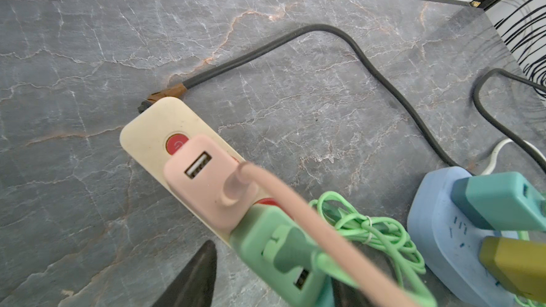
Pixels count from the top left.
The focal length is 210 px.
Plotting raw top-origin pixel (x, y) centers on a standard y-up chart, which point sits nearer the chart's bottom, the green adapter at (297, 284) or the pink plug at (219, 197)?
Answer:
the pink plug
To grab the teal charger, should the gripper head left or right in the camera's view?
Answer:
right
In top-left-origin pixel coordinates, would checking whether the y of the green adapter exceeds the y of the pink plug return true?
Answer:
yes
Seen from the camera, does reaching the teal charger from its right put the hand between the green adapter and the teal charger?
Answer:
no
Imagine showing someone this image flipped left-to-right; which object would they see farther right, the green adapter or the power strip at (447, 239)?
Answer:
the green adapter
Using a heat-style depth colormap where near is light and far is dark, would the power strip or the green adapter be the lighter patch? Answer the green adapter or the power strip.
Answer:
the green adapter
